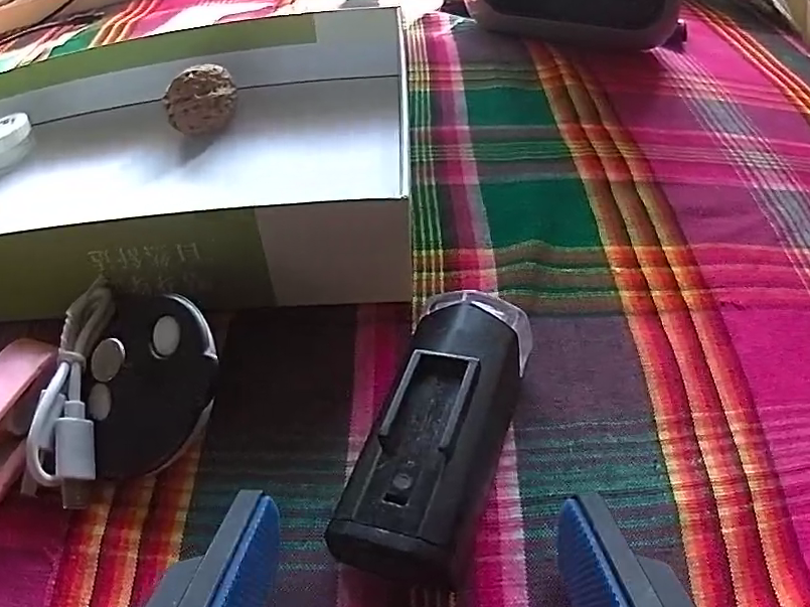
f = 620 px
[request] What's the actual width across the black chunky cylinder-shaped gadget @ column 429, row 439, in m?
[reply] 0.026 m
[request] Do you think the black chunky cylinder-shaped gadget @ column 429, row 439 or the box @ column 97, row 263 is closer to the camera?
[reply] the black chunky cylinder-shaped gadget
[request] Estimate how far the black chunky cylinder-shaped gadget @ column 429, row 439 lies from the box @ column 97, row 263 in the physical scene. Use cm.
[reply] 10.5 cm
